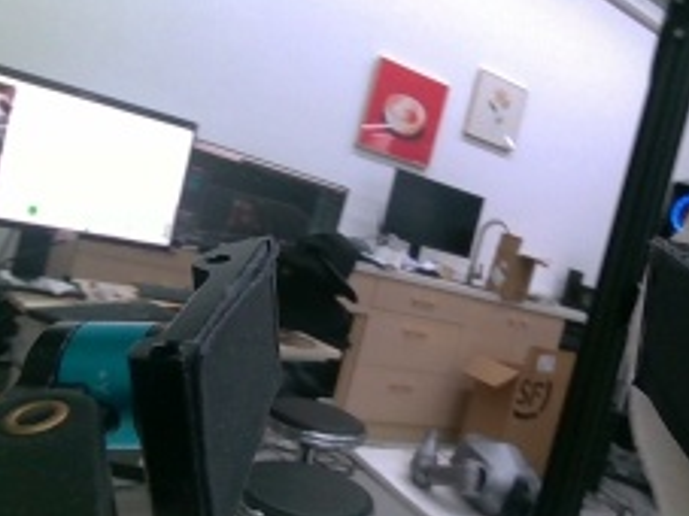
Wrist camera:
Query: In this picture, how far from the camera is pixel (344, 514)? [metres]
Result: 1.4 meters
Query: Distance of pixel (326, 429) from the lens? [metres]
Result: 1.9 meters
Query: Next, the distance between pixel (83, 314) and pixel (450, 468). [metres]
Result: 1.6 meters
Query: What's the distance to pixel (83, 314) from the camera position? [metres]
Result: 1.5 meters
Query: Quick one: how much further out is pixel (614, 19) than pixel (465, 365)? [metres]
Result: 0.9 meters
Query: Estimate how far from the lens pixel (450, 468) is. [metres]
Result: 2.6 meters
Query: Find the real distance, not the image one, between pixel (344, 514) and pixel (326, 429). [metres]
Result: 0.5 meters
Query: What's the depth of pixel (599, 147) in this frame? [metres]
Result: 4.4 meters
